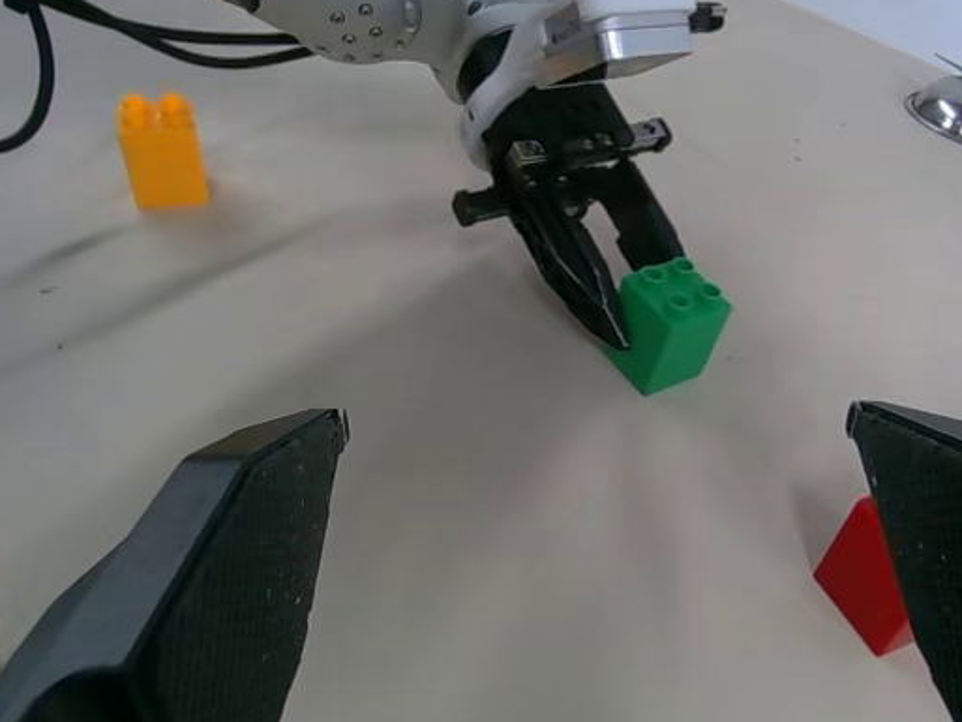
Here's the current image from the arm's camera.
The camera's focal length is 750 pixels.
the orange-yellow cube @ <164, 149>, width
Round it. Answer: Roughly 3 cm.
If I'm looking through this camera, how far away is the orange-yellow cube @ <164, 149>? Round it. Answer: Roughly 31 cm.
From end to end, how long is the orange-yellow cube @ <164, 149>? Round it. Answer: Roughly 5 cm.
